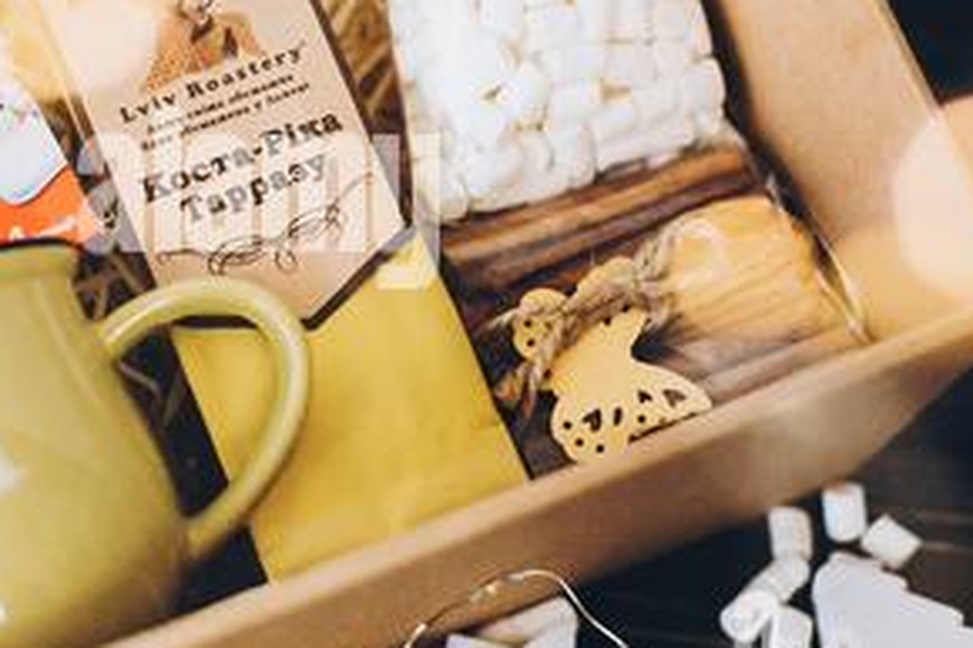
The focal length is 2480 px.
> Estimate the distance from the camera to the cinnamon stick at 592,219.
635 mm.
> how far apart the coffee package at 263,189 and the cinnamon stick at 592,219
85 mm.
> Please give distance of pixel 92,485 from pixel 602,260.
160 mm.
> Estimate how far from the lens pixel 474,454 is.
619 mm.
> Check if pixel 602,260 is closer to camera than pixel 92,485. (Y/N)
N.
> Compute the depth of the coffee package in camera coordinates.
623 mm.
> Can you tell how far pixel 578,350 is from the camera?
624 mm.
